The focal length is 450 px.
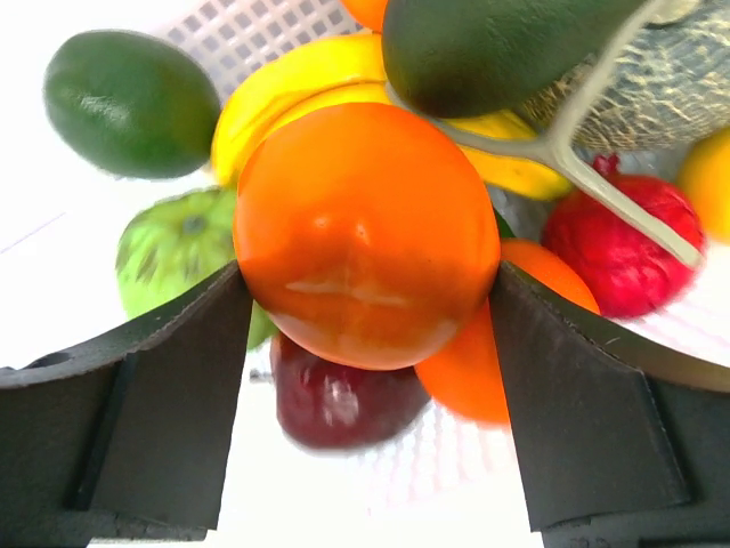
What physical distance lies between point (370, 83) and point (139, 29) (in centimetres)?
11.9

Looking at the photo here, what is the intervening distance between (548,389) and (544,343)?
10 millimetres

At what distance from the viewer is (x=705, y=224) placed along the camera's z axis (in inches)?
7.66

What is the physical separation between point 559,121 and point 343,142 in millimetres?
80

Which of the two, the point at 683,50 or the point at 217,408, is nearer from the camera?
the point at 217,408

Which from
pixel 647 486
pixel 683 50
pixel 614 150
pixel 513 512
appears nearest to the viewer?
pixel 647 486

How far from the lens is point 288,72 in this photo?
0.18 metres

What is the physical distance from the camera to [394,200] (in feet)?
0.36

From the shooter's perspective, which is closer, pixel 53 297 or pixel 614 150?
pixel 614 150

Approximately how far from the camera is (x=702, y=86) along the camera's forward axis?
0.15 m

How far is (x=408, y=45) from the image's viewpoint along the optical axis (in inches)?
5.48

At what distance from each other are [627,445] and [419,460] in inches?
4.93

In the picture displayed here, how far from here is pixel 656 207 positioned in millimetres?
176

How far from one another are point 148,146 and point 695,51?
0.664ft

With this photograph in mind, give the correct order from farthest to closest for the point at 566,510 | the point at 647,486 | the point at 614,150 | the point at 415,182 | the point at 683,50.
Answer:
1. the point at 614,150
2. the point at 683,50
3. the point at 415,182
4. the point at 566,510
5. the point at 647,486

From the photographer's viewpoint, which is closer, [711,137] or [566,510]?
[566,510]

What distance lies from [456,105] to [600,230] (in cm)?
8.0

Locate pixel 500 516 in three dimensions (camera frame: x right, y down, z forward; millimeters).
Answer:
(70, 130, 240)

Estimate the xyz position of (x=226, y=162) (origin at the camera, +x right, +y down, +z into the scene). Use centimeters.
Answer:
(-6.0, -4.8, 18.7)

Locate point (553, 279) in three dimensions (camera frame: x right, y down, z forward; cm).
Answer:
(6.4, 0.1, 15.4)

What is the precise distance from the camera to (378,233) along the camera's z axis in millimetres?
110

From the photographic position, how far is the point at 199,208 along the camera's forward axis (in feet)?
0.56

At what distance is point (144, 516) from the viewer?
0.08m
